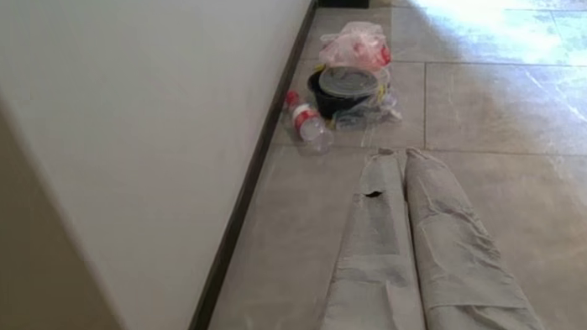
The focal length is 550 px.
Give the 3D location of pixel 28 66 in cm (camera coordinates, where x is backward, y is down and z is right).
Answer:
(-48.9, -8.1, -21.9)

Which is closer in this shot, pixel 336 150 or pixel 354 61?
pixel 336 150

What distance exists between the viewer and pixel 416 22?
67.93 inches

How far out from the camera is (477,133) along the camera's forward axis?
1.245 m

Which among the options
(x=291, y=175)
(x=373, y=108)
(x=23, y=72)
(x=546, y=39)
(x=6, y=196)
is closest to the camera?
(x=6, y=196)

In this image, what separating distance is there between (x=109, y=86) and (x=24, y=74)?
13.6 centimetres

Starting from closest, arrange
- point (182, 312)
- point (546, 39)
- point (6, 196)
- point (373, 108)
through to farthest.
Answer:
point (6, 196)
point (182, 312)
point (373, 108)
point (546, 39)

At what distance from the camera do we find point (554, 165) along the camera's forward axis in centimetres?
113.2

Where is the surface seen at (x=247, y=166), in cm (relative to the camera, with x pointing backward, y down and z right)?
(-114.4, 0.5, -9.1)

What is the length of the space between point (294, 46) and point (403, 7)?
1.620 ft

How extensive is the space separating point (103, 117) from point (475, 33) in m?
1.327

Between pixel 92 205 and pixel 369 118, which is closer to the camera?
pixel 92 205

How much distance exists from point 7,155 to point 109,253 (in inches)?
16.03

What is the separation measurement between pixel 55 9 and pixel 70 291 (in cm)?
32.8

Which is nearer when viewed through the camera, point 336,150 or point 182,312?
point 182,312

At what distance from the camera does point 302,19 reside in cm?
164.5

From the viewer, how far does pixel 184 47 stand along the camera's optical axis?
0.809 metres

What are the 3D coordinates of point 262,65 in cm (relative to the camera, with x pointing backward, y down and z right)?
(-124.1, -21.9, -6.4)

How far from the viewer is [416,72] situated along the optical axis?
1.482 metres

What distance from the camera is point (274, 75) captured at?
4.429 feet

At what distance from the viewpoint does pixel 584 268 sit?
2.984 ft

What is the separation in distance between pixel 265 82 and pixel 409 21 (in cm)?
68.8

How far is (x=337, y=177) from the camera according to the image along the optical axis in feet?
3.831
